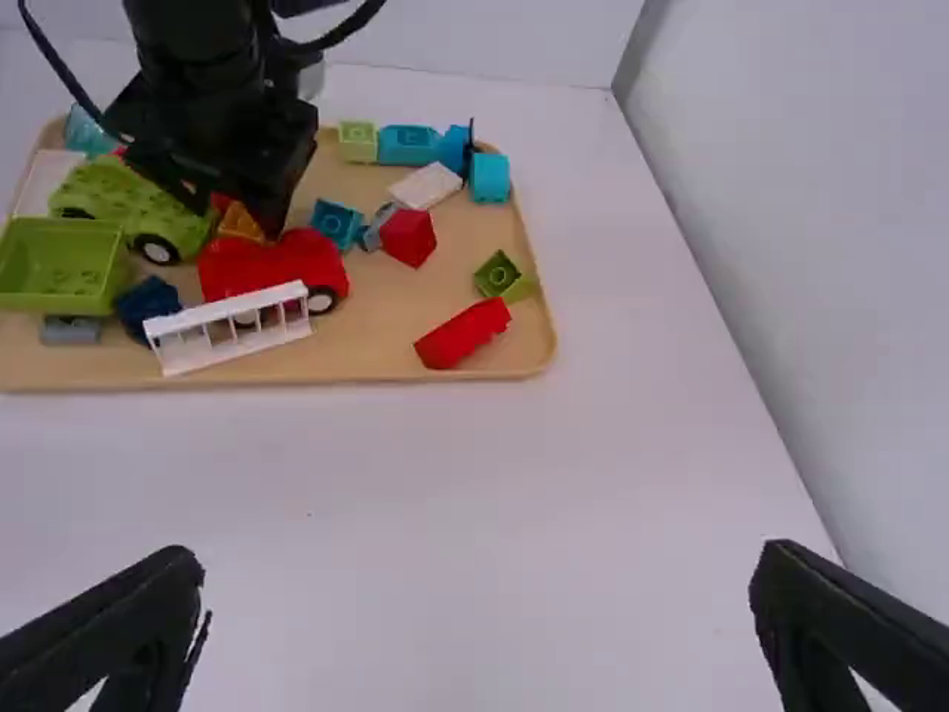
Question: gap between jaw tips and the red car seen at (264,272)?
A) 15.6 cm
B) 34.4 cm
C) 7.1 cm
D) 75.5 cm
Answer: B)

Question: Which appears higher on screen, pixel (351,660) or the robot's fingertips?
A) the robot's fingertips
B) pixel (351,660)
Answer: A)

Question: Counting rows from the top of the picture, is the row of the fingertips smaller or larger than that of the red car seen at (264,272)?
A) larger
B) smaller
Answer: A)

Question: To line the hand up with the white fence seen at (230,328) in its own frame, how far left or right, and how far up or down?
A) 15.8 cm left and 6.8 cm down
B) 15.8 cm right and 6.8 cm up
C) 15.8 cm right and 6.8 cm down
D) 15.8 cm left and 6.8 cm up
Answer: A)

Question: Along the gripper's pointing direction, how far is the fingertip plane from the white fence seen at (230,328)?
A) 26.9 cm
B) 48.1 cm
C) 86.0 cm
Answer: A)

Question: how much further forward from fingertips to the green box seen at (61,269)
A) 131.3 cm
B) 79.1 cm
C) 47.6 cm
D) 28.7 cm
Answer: D)

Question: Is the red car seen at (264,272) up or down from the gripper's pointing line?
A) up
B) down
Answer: B)

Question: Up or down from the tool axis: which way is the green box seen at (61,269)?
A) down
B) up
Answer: A)

